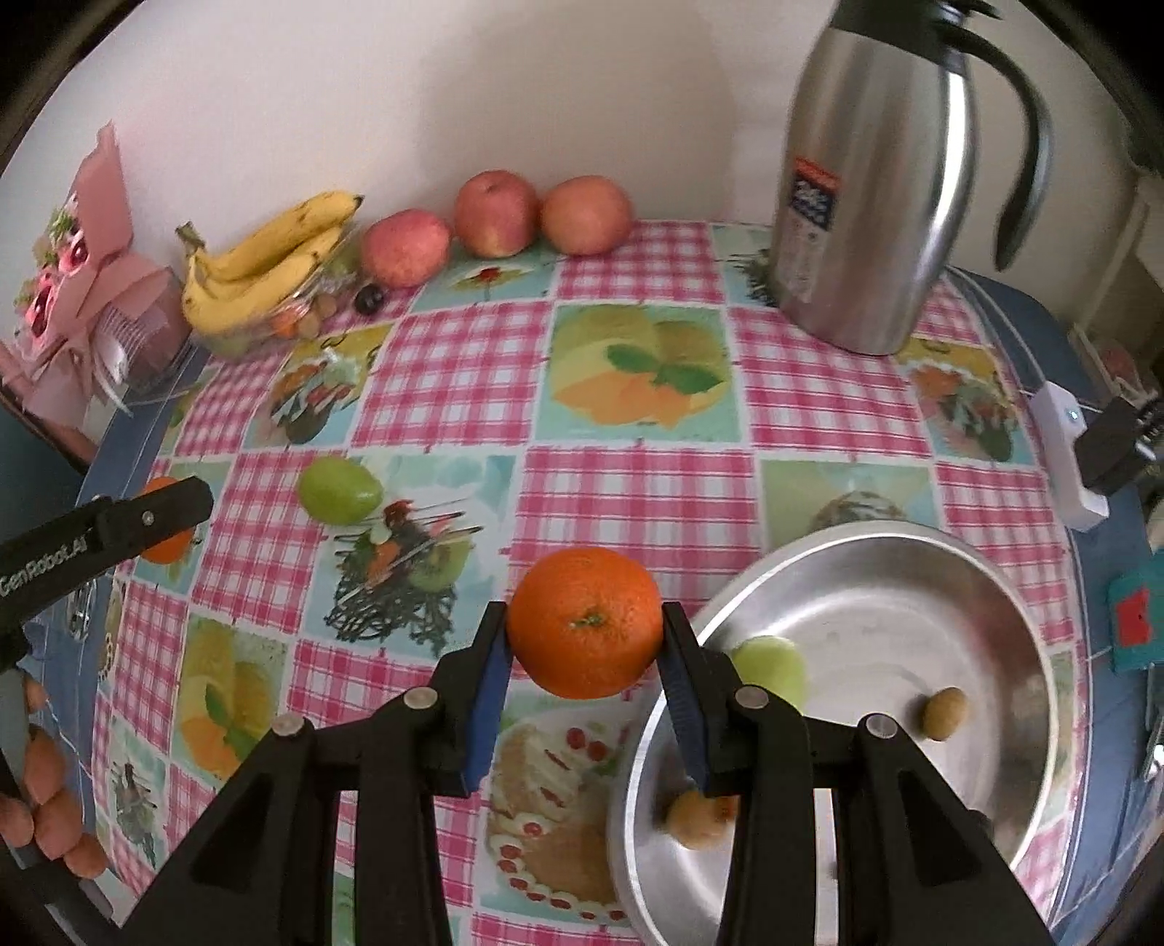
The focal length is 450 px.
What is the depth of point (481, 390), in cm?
26.4
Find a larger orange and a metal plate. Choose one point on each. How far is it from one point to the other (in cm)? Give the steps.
Larger orange: pixel (583, 622), depth ≈ 9.6 cm
Metal plate: pixel (895, 612), depth ≈ 17.4 cm
Offset in the image plane ≈ 15.7 cm
Depth offset = 17.4 - 9.6 = 7.8 cm
Distance = √(offset in the image plane² + depth offset²) = √(15.7² + 7.8²) = 17.5 cm
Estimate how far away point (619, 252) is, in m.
0.321
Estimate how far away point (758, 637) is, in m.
0.164
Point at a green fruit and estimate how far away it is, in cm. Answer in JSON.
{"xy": [337, 490], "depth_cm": 21.2}
